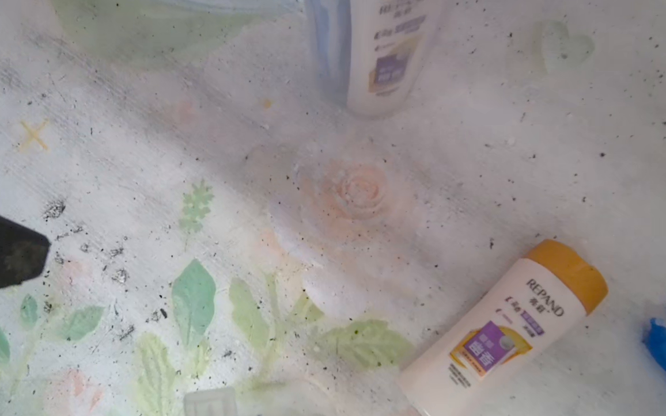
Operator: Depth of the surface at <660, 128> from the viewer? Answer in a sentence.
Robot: Along the camera's viewing axis, the surface at <660, 128> is 27.2 centimeters out.
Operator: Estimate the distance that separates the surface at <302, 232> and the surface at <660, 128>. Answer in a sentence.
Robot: Taking depth into account, the surface at <302, 232> and the surface at <660, 128> are 22.8 centimeters apart.
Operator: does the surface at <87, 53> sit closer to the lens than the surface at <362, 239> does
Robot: no
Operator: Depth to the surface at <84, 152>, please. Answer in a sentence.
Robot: The camera's distance to the surface at <84, 152> comes out to 27.3 centimeters.
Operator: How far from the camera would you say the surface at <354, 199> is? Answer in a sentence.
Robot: From the lens, the surface at <354, 199> is about 26.1 centimeters away.
